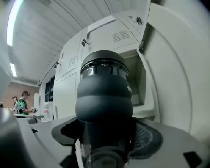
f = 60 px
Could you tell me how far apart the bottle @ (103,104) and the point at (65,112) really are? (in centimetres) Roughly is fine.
approx 30 cm

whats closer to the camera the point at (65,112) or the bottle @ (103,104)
Looks like the bottle @ (103,104).

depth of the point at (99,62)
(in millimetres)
Roughly 93 mm.

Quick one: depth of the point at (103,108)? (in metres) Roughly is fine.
Close to 0.07 m.

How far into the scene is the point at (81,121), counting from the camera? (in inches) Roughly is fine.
I'd estimate 3 in.

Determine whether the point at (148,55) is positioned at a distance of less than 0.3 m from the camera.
yes

